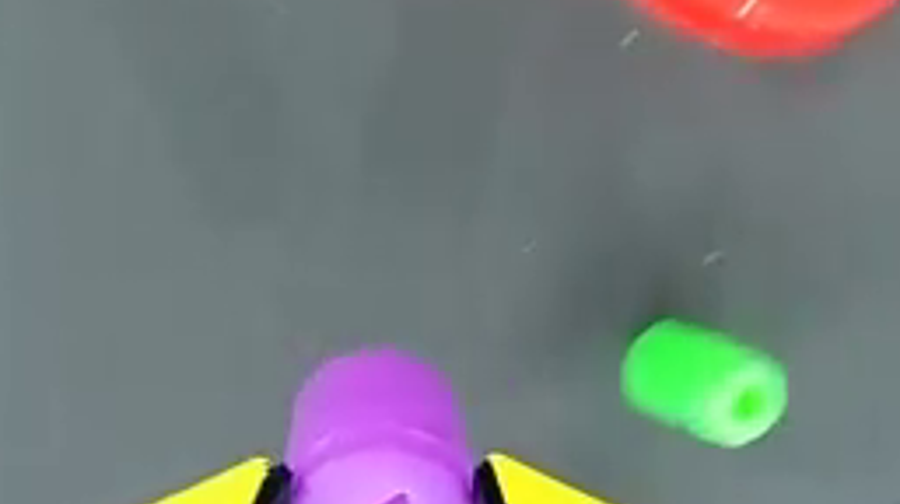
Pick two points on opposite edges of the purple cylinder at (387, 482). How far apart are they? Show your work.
True size ≈ 2.5 cm
Edges: (293, 489), (472, 477)
Size in the image = sqrt((472 - 293)^2 + (489 - 477)^2) = 179 px
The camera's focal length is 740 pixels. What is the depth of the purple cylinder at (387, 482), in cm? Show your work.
Distance = focal length * true size / size in the image = 740 * 2.5 / 179 = 10.3 cm
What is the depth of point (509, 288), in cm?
22.1
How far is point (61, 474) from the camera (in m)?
0.21
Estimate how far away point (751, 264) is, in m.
0.23
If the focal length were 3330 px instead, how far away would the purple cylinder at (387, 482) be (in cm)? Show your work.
Distance = focal length * true size / size in the image = 3330 * 2.5 / 179 = 46.5 cm
